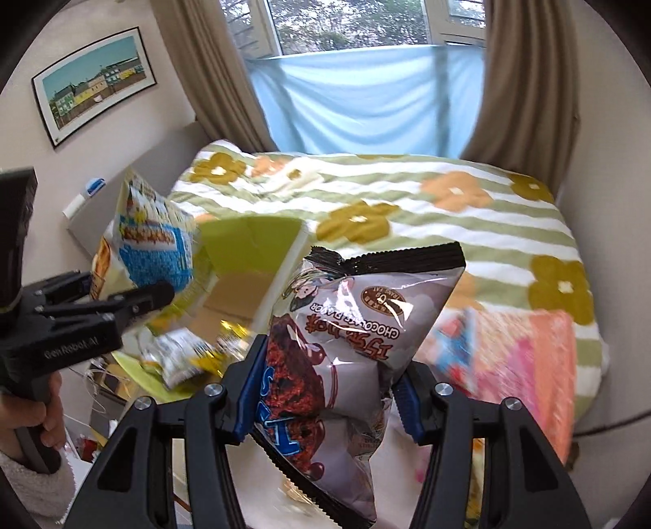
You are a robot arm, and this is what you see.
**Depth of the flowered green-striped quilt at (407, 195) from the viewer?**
It's roughly 74.2 centimetres from the lens.

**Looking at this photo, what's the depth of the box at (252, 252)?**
Roughly 41.1 centimetres from the viewpoint.

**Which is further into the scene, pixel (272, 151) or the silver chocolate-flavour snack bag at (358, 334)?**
Farther: pixel (272, 151)

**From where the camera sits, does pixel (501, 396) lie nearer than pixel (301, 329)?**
No

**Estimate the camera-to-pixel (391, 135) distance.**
Estimated at 107.1 centimetres.

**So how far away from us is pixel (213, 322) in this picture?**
Looks like 38.0 centimetres.

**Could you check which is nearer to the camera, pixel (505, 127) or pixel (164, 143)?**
Pretty sure it's pixel (505, 127).

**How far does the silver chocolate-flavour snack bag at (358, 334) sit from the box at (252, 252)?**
Roughly 36.8 centimetres.

